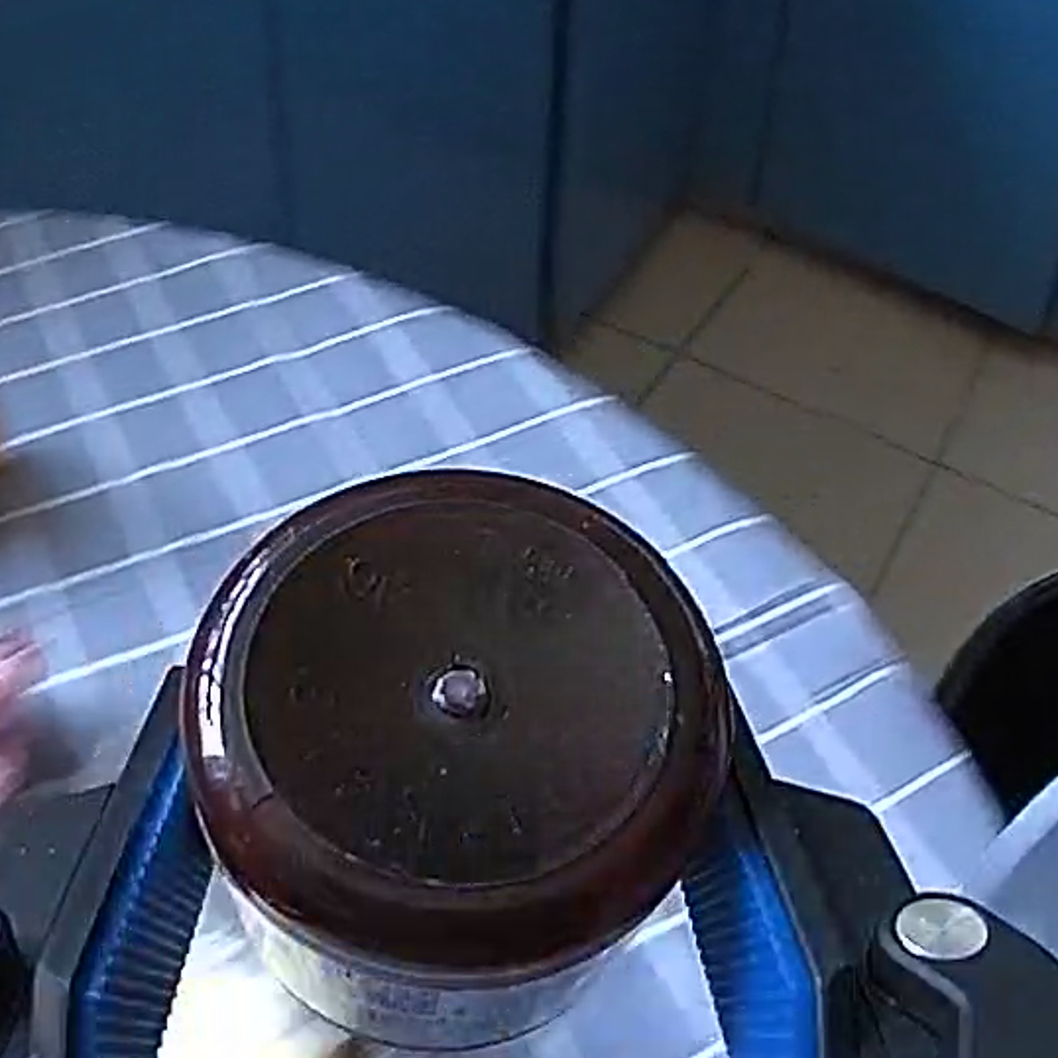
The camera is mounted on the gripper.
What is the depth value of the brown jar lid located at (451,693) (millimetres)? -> Approximately 97 millimetres.
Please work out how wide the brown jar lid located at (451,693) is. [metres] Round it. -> The brown jar lid located at (451,693): about 0.04 metres.
